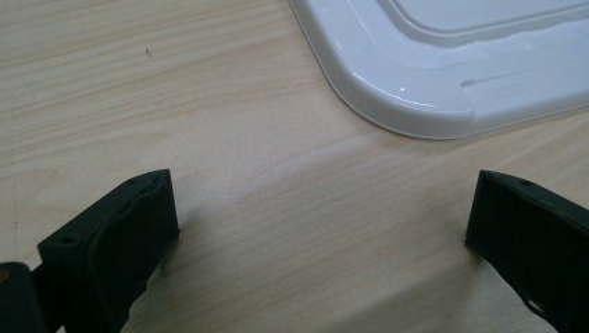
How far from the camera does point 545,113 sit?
115 mm

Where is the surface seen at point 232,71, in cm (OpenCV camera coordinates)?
(-2.6, -4.1, 12.8)

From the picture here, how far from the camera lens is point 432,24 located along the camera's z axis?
0.405ft

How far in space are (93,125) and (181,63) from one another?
4.3 cm

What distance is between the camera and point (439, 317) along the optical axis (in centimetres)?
8.7

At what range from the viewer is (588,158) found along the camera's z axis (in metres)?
0.11

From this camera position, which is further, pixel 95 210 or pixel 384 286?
pixel 384 286

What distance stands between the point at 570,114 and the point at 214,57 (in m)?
0.15

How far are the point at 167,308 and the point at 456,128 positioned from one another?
0.11 metres

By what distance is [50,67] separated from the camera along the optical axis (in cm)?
12.9

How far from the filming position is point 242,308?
88 millimetres

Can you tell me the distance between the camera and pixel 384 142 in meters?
0.11

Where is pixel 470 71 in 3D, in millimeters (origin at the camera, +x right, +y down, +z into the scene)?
(66, -36, 112)

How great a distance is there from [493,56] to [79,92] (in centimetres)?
16.9

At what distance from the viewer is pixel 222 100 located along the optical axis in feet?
0.40

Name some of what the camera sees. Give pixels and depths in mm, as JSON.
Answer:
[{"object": "white lid", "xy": [452, 63], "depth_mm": 121}]

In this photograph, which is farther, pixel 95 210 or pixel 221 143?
pixel 221 143

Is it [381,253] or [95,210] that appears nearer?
[95,210]
